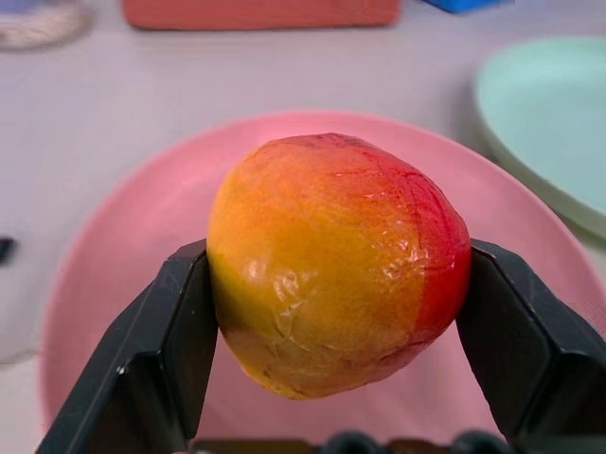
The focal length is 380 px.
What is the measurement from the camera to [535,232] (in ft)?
0.51

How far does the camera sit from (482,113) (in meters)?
0.20

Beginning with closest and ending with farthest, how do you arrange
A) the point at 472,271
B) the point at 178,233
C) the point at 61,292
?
the point at 472,271 < the point at 61,292 < the point at 178,233

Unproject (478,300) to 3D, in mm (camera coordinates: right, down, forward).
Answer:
(38, 16, 81)

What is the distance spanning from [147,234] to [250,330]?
98mm

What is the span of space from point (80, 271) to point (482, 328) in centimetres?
13.2

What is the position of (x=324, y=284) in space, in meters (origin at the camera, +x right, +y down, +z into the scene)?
(0.004, 0.010, 0.070)

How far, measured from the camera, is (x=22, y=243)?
0.17 metres

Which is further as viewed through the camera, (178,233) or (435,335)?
(178,233)

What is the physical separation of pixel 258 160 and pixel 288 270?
0.03m

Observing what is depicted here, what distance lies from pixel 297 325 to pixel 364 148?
0.04 metres

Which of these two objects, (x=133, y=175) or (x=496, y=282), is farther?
(x=133, y=175)

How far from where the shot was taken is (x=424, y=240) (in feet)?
0.24

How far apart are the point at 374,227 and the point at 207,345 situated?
4.5cm

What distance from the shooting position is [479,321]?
0.08 metres

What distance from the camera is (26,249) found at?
0.559ft

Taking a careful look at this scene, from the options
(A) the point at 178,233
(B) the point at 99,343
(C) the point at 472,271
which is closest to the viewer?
(B) the point at 99,343

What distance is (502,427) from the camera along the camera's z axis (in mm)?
72

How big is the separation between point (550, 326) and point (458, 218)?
0.096 feet

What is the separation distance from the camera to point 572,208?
16.3 centimetres

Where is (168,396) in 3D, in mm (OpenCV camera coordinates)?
(-23, 29, 64)

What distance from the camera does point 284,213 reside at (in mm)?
75

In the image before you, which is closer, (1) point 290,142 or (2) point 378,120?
(1) point 290,142
